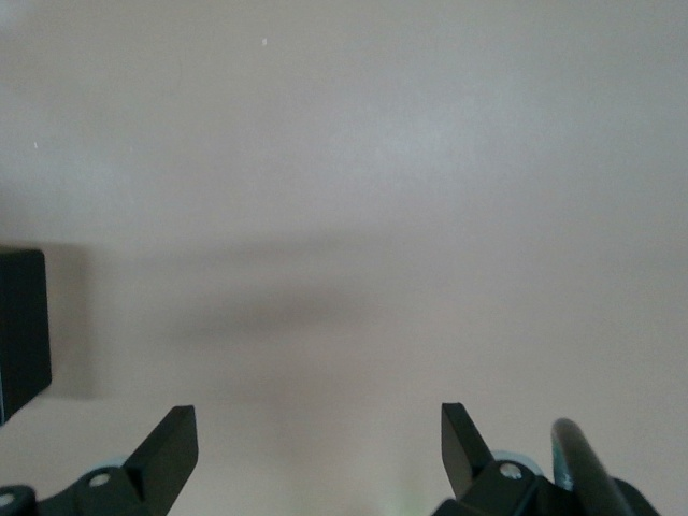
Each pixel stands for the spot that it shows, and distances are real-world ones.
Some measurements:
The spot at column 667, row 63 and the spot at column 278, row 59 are 51.6cm apart.
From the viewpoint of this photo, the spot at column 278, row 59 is 56.2cm away.
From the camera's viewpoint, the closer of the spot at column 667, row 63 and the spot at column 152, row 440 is the spot at column 152, row 440.
